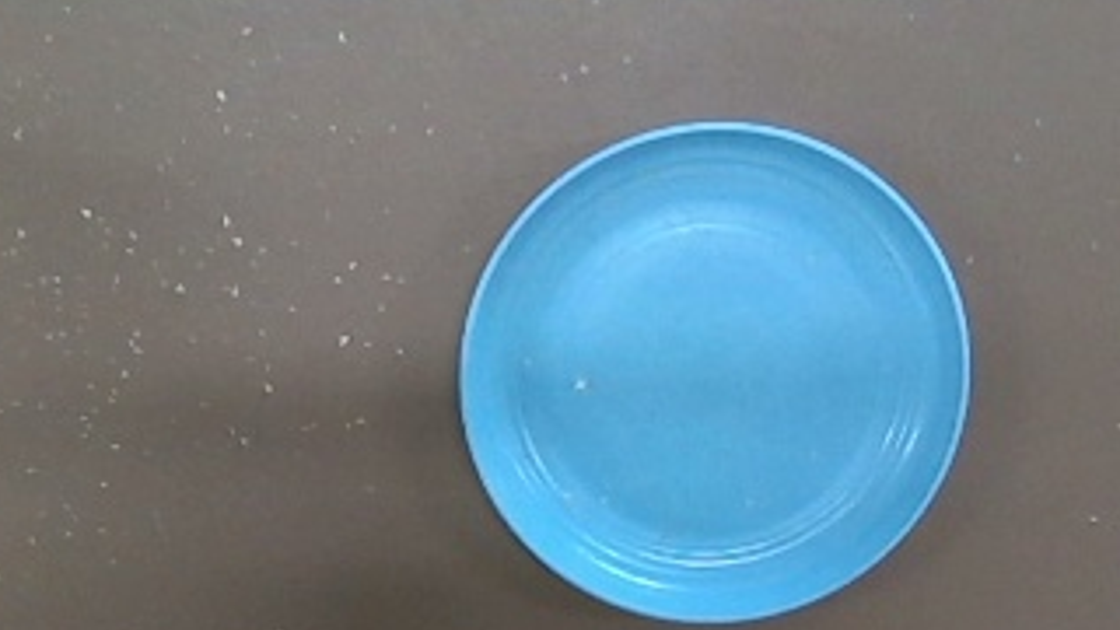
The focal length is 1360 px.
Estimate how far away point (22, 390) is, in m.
0.54
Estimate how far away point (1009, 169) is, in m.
0.54
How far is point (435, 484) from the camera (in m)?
0.56
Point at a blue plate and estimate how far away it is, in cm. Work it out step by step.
Pixel: (715, 341)
Edge pixels: (460, 372), (967, 372)
Size in pixels = 967 - 460 = 507 px
Physical size ≈ 19.8 cm
Distance = focal length · physical size / size in pixels = 1360 · 19.8 / 507 = 53.1 cm
